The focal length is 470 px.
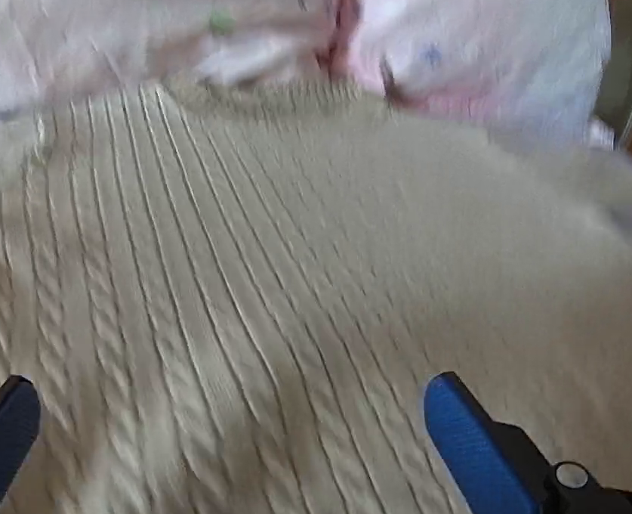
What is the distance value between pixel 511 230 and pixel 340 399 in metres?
0.207

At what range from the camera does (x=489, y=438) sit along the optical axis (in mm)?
82

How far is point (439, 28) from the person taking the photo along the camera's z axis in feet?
1.455

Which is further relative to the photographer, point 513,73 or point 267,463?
point 513,73

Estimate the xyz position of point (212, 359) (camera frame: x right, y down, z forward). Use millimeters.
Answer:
(-39, 40, 173)

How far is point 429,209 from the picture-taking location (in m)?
0.310

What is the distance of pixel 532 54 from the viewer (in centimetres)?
48.2

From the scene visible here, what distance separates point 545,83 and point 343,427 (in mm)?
538

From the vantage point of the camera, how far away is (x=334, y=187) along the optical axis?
0.995ft

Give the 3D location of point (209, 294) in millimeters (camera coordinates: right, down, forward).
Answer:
(-47, 17, 202)

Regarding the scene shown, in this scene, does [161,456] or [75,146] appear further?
[75,146]

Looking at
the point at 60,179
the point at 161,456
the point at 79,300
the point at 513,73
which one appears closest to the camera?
the point at 161,456

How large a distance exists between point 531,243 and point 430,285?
11.7cm

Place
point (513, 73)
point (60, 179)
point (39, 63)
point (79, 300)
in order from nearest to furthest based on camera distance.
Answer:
point (79, 300) < point (60, 179) < point (39, 63) < point (513, 73)

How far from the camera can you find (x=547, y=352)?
221 millimetres

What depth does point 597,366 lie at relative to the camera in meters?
0.221

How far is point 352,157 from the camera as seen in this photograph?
1.135 ft

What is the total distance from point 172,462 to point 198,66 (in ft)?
1.071

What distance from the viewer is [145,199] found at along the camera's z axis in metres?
0.249

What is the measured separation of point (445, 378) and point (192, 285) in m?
0.131

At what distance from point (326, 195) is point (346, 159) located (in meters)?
0.061

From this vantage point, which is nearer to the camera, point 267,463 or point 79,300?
point 267,463

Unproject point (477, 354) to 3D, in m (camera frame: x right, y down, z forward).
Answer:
(0.078, 0.045, 0.208)
